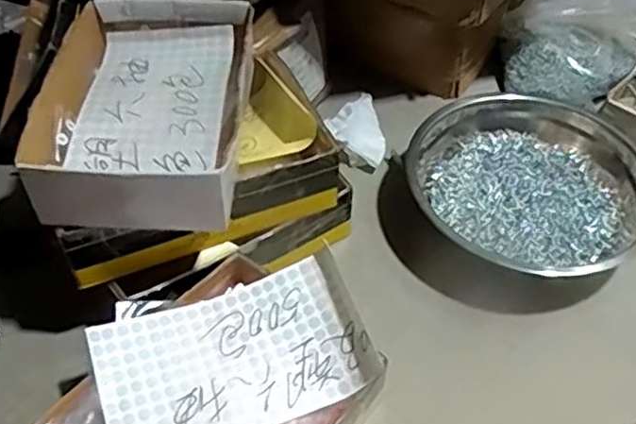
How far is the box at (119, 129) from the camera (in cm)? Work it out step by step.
Endpoints: (27, 117), (243, 117)
True span ≈ 18.9 cm
Apparent span = 243 − 27 = 216 px
Focal length ≈ 670 px
Distance = focal length × true span / apparent span = 670 × 18.9 / 216 = 58.6 cm
